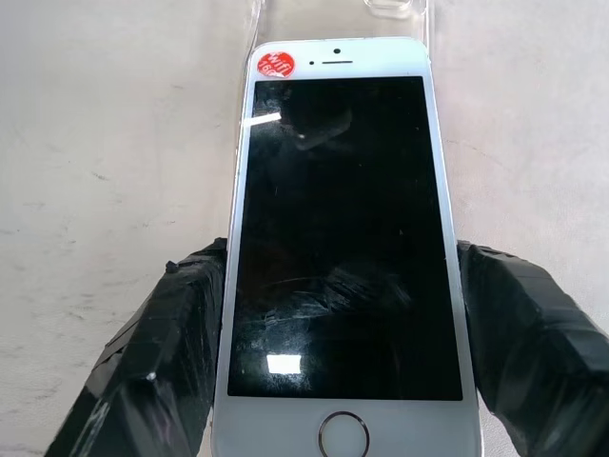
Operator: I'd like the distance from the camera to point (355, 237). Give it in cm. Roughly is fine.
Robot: Approximately 9 cm
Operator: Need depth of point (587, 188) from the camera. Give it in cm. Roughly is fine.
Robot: Approximately 13 cm
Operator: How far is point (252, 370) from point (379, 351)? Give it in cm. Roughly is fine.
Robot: Approximately 3 cm
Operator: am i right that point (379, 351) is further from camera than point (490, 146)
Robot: No
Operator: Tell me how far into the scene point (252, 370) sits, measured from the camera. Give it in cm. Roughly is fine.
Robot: Approximately 8 cm
